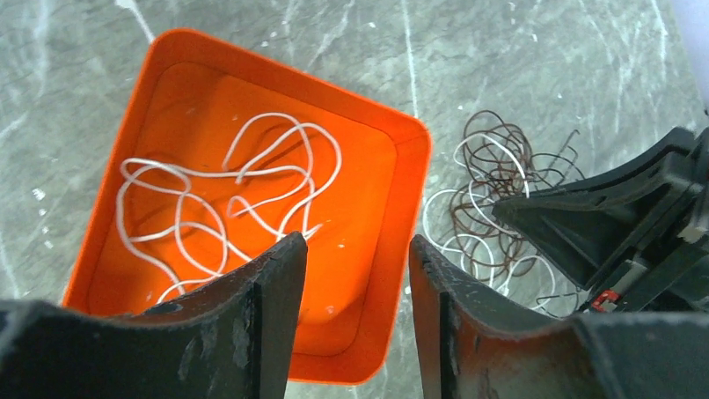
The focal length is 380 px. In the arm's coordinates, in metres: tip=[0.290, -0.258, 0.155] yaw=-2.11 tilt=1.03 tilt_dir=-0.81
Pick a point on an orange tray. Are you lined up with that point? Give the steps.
Orange tray: pixel (208, 84)
Going straight down, the gripper lands at: (282, 233)
Error right in the picture ~ -0.055 m
Error up in the picture ~ 0.102 m
Picture right, in the arm's axes = (cos(yaw), sin(yaw)) = (cos(-2.11), sin(-2.11)) = (-0.513, -0.858)
Picture up, in the arm's axes = (-sin(yaw), cos(yaw)) = (0.858, -0.513)
Move = error right * picture right + error up * picture up = -0.055 * (-0.513, -0.858) + 0.102 * (0.858, -0.513) = (0.116, -0.005) m
New position = tip + move = (0.290, -0.258) + (0.116, -0.005) = (0.406, -0.263) m
Length of the move = sqrt(0.116**2 + (-0.005)**2) = 0.116 m
Lined up (within 0.02 m)? 0.116 >= 0.02, so no
